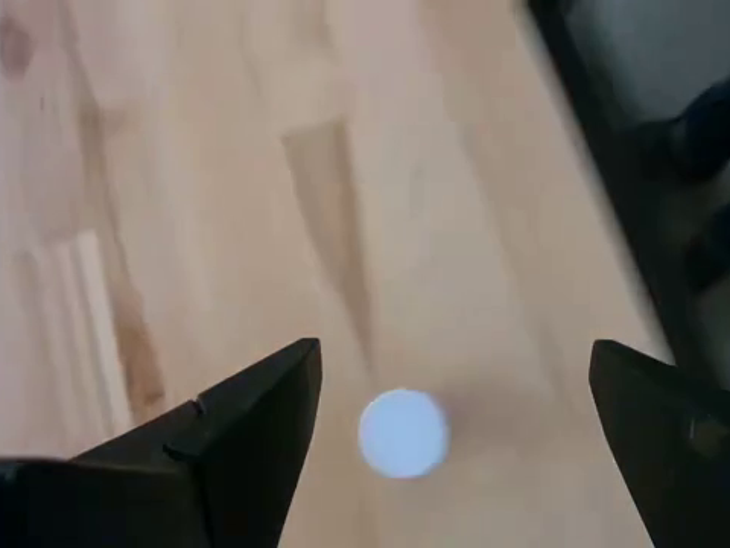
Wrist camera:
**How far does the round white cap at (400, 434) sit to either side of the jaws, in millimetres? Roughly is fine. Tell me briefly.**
Maybe 17 millimetres left.

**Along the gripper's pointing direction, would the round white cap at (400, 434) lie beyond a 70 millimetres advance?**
no

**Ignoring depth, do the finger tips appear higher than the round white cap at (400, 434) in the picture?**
Yes.

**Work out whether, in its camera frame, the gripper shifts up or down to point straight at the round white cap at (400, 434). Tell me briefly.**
Needs to go down.

